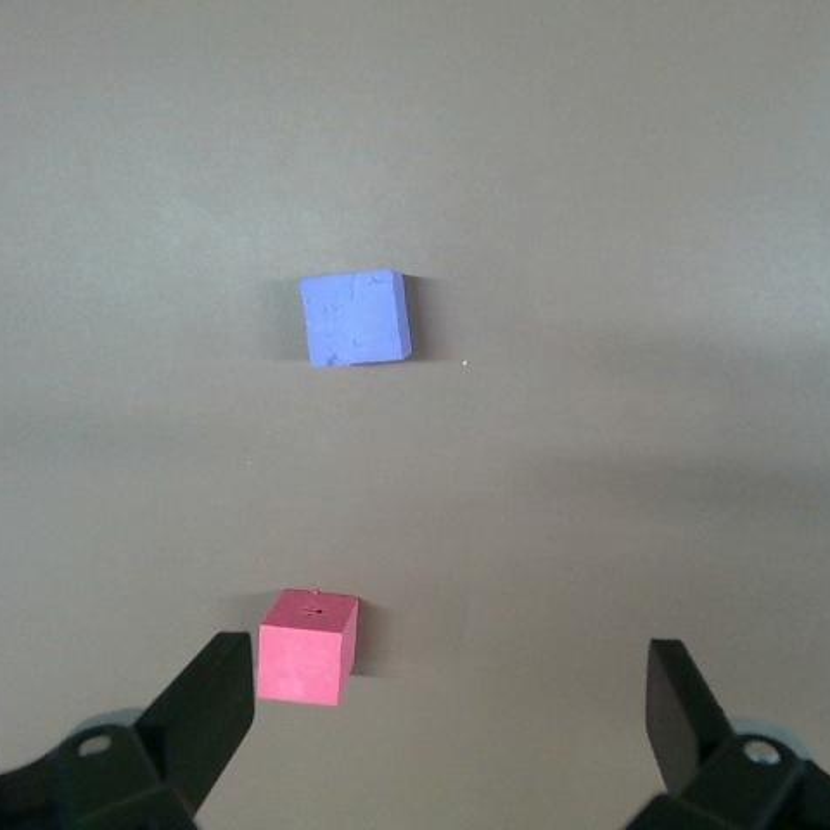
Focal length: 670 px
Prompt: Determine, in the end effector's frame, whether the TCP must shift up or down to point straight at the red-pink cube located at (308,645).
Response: Down.

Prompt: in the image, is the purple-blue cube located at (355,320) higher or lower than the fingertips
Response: Higher.

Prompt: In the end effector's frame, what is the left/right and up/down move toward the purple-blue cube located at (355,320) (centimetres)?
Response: 8.1 cm to the left, then 10.4 cm up.

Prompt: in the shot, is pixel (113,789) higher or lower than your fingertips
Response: Lower.

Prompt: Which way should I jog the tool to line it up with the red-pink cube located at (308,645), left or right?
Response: Left.

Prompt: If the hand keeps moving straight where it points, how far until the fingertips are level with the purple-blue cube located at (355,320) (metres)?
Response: 0.287 m.

